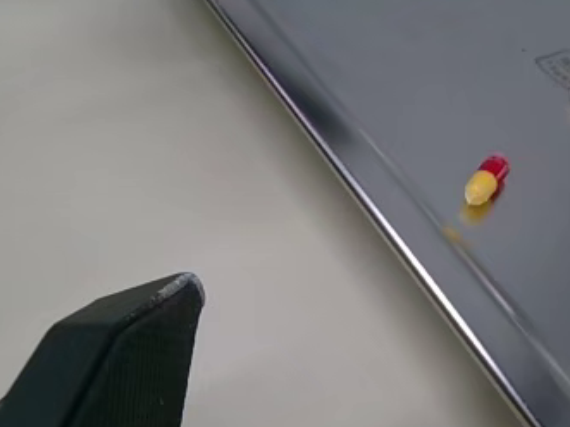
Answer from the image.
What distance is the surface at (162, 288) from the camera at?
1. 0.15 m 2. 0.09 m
2. 0.09 m
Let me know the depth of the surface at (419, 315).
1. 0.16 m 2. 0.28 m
1. 0.16 m
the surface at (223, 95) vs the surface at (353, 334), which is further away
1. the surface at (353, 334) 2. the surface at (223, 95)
2. the surface at (223, 95)
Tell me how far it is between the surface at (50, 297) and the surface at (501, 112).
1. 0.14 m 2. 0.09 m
1. 0.14 m
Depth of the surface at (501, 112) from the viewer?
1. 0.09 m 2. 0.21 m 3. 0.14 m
2. 0.21 m
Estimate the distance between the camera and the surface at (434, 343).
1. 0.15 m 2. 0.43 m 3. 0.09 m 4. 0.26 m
1. 0.15 m
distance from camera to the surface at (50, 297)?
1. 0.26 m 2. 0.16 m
2. 0.16 m
